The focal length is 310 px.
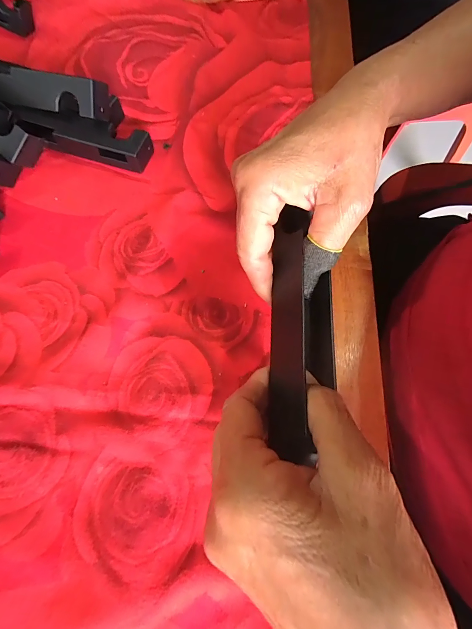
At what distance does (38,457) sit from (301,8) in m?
0.53

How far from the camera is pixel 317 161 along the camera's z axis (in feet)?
0.50

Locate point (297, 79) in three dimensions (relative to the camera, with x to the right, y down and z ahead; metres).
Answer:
(0.068, -0.263, 0.310)

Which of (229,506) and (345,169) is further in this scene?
(345,169)

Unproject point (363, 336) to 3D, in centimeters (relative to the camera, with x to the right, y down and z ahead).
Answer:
(9.7, 1.3, 23.9)

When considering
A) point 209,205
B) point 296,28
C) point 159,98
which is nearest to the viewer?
point 209,205

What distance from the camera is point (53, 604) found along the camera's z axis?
188 millimetres

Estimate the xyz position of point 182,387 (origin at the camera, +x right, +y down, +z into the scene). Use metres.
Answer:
(-0.036, 0.047, 0.220)

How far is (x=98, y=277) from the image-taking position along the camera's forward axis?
24.2 cm

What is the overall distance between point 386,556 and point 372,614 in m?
0.01

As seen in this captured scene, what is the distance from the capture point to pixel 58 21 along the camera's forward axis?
32.5 cm

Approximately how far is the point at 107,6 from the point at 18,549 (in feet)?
1.74

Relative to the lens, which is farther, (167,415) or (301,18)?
(301,18)

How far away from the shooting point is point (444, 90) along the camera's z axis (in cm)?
19.6

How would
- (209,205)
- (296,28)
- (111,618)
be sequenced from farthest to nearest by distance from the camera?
(296,28)
(209,205)
(111,618)

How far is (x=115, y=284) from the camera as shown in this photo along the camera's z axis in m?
0.24

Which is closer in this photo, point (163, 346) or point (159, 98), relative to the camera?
point (163, 346)

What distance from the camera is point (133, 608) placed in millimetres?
185

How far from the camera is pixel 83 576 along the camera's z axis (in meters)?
0.19

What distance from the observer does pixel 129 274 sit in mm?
235

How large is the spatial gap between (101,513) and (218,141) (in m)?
0.31

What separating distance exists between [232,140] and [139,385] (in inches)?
9.38

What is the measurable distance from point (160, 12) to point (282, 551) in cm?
51.2
